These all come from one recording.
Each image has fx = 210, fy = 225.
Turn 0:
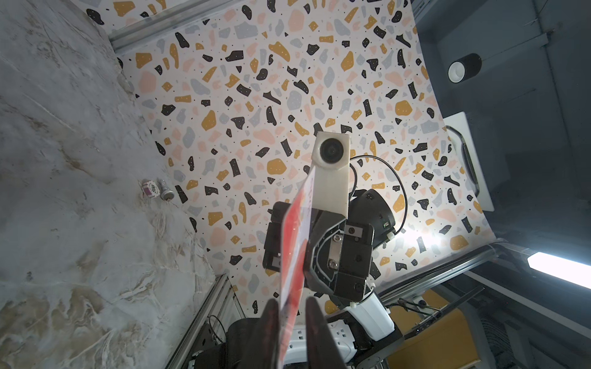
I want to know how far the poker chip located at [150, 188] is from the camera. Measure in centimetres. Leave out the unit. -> 46.0
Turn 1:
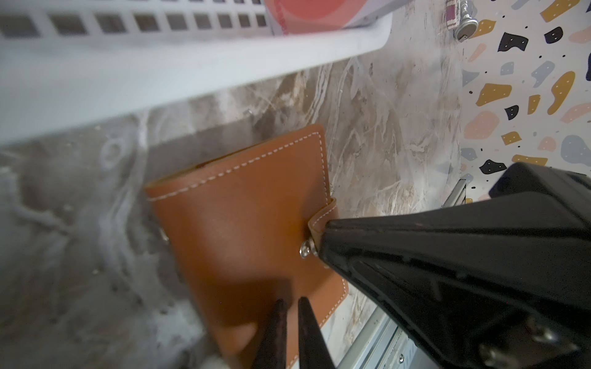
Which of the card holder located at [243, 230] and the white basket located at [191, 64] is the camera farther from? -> card holder
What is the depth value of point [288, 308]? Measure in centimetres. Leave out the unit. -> 10.0
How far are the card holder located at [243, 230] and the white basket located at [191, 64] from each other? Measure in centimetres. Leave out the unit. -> 5.4
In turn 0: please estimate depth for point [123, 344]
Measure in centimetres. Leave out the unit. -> 28.4
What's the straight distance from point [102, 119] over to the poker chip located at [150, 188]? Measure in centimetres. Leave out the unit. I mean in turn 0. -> 15.1
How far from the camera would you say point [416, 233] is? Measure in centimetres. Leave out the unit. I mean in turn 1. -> 7.5
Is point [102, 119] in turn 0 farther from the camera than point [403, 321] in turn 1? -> yes
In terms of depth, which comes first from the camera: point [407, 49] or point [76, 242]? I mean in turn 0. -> point [76, 242]
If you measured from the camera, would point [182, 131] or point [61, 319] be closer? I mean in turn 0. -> point [61, 319]
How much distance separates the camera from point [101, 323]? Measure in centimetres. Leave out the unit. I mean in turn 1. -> 6.5
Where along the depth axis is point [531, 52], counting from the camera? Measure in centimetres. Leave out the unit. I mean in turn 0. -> 169.9
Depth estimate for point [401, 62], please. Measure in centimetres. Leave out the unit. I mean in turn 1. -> 20.5
